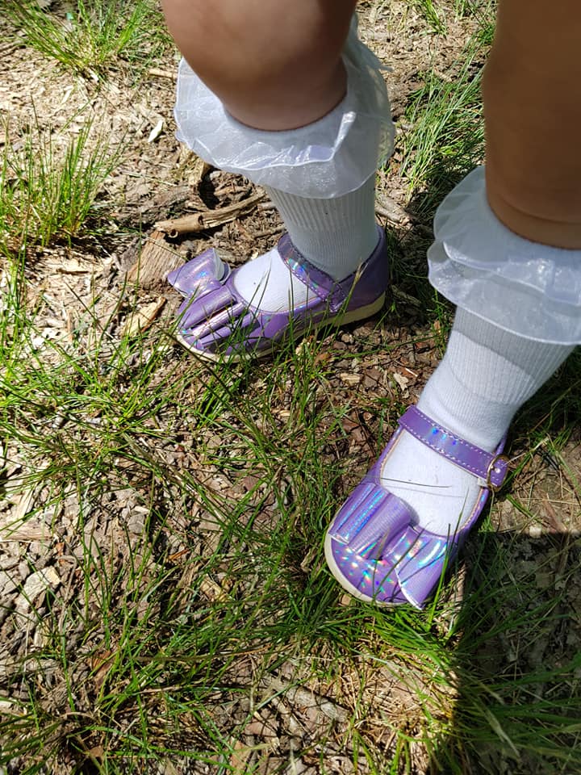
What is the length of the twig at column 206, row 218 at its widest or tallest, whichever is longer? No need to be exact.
I'd guess 8 centimetres.
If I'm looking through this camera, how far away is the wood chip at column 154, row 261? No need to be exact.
About 58 centimetres from the camera.
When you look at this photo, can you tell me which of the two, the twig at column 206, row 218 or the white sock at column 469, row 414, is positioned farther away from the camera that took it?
The twig is further.
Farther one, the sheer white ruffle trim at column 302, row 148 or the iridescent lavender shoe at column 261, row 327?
The iridescent lavender shoe is the more distant one.
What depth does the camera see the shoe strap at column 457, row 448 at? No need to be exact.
Somewhere near 46 centimetres.
